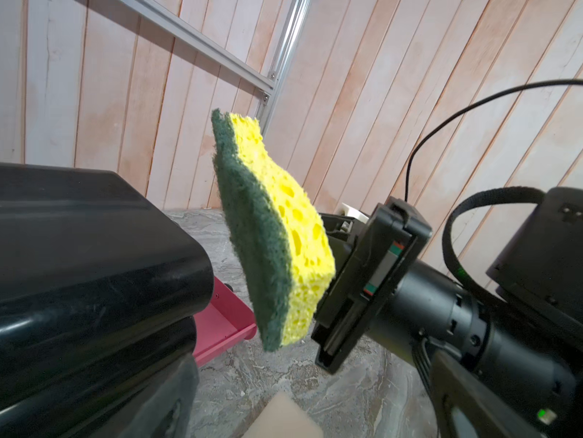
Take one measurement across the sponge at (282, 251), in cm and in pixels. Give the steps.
Real size ≈ 9.1 cm
Edges: (242, 117), (307, 331)
Size in pixels = √((307 − 242)² + (331 − 117)²) = 224 px
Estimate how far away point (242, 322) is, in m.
0.372
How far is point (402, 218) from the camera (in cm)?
11.6
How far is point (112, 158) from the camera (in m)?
0.508
